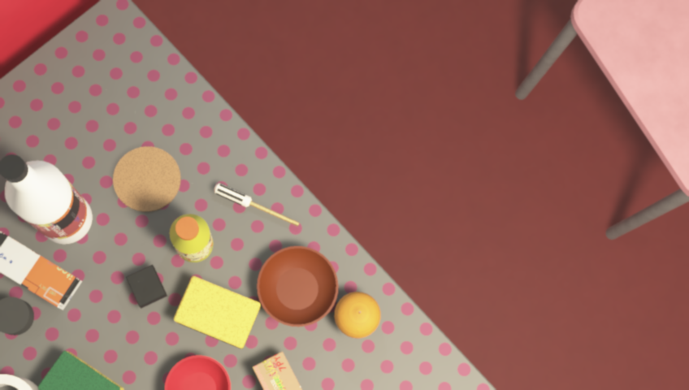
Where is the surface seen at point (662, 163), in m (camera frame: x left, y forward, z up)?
(-0.734, 2.222, 0.072)

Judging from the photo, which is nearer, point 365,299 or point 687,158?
point 365,299

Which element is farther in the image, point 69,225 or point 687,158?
point 687,158

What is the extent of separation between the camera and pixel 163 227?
4.634 feet

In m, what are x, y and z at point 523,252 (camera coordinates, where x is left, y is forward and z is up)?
(-0.400, 2.151, -0.128)

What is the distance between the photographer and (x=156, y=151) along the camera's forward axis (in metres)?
1.43

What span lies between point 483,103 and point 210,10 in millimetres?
666

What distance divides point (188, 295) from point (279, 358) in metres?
0.16

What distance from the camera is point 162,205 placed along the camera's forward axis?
1415mm

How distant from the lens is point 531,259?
2.15 m

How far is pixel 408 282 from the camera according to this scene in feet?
6.95

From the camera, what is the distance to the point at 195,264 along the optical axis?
1.40m

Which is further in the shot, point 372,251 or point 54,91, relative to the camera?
point 372,251

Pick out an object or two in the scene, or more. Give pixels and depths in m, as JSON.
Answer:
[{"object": "screwdriver", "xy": [246, 201], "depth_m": 1.413}, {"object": "bottle", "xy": [191, 237], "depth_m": 1.284}]

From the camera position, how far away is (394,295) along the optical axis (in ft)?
4.64

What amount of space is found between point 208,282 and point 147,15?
1033 mm

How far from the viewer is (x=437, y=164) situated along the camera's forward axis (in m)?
2.18

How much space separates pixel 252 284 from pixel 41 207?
0.34 m
